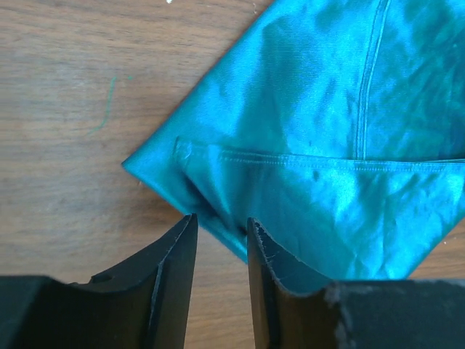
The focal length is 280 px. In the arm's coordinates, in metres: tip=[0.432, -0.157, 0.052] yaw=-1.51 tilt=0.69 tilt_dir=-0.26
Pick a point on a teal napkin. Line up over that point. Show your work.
Teal napkin: pixel (322, 131)
Spot straight below the gripper: (213, 210)
Error right in the picture ~ 0.077 m
Error up in the picture ~ 0.046 m
Picture right, in the arm's axes = (cos(yaw), sin(yaw)) = (cos(-1.51), sin(-1.51)) = (0.061, -0.998)
Picture up, in the arm's axes = (-sin(yaw), cos(yaw)) = (0.998, 0.061)
Move = error right * picture right + error up * picture up = 0.077 * (0.061, -0.998) + 0.046 * (0.998, 0.061) = (0.051, -0.074) m
New position = tip + move = (0.432, -0.157) + (0.051, -0.074) = (0.483, -0.231) m
Distance to move = sqrt(0.051**2 + (-0.074)**2) = 0.090 m
Lined up before the move (within 0.02 m)? 0.090 >= 0.02, so no
